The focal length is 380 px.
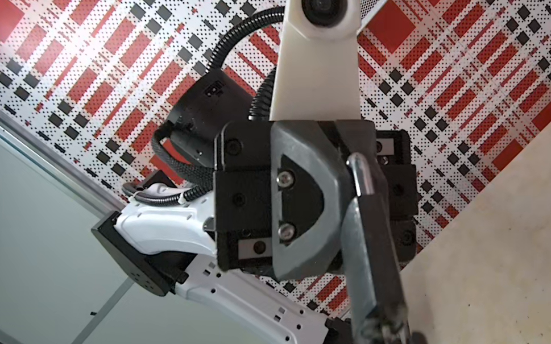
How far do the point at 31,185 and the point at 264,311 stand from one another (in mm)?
622

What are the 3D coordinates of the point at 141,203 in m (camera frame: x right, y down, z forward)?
(-0.141, 0.031, 0.501)

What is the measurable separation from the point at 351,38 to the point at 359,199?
0.376 feet

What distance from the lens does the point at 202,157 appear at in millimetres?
278

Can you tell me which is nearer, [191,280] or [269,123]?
[269,123]

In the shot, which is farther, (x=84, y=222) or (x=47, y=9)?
(x=84, y=222)

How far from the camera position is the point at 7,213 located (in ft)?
3.164

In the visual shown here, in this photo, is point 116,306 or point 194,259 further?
point 116,306

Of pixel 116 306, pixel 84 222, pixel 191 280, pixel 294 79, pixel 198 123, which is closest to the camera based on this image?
pixel 294 79

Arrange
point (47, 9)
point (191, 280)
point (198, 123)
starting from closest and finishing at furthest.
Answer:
point (198, 123)
point (191, 280)
point (47, 9)

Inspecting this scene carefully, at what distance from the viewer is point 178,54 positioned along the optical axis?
2.598 ft

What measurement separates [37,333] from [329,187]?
1.118 metres

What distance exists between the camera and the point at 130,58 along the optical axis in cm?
81.0

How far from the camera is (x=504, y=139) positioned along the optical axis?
2.303 feet

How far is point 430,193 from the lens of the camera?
0.771 meters

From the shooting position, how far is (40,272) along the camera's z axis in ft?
3.294

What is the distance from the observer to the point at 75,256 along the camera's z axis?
38.48 inches

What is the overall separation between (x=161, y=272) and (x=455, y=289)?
42.2 centimetres

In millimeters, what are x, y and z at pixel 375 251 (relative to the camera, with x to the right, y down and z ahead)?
(25, 19, 95)

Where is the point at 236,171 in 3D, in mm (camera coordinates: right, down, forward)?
(-15, -1, 194)

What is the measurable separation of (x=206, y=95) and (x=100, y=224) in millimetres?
289

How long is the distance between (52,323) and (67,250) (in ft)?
0.600

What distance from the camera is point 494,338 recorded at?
1.474ft
